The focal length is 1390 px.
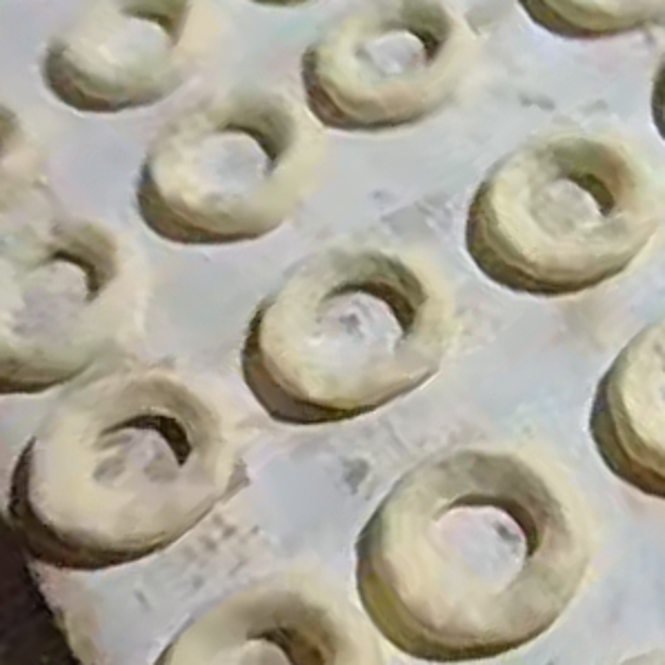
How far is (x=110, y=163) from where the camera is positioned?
62.4 centimetres

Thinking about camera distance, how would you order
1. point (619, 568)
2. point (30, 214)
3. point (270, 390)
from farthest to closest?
point (30, 214)
point (270, 390)
point (619, 568)

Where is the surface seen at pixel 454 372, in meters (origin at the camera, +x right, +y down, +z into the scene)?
(0.047, 0.015, 0.539)

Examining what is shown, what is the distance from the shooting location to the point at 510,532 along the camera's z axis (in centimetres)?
50.1

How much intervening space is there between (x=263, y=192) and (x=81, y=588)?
0.177 m

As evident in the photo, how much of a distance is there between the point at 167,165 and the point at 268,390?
0.126 m

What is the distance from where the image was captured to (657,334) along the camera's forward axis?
51.8 centimetres

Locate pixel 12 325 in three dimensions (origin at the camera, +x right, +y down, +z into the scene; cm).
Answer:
(-12.9, -0.4, 58.9)

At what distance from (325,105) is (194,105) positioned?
0.061 m

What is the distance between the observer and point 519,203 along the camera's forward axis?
1.860 ft

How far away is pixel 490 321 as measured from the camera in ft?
1.794

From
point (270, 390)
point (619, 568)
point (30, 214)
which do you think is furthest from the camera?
point (30, 214)

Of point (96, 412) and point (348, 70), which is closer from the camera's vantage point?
point (96, 412)

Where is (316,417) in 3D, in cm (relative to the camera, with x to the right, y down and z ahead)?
(-0.5, 3.2, 54.3)

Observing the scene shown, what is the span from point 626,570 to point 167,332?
206mm

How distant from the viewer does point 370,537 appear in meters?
0.506

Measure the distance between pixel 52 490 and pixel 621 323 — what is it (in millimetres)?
222

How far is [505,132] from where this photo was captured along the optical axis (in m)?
0.589

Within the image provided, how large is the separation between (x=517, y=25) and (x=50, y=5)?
0.751 feet

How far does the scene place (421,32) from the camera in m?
0.634

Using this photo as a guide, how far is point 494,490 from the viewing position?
1.670 ft

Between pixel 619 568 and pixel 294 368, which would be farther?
pixel 294 368

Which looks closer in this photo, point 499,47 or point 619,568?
point 619,568
